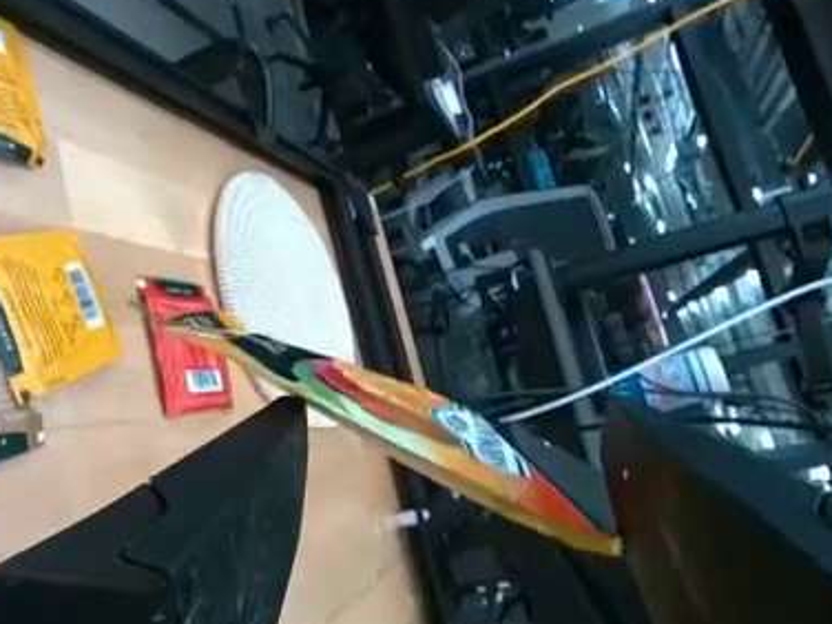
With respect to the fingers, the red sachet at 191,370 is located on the left.
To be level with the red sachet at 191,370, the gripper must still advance 25.2 cm.
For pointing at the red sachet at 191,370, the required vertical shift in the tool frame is down.
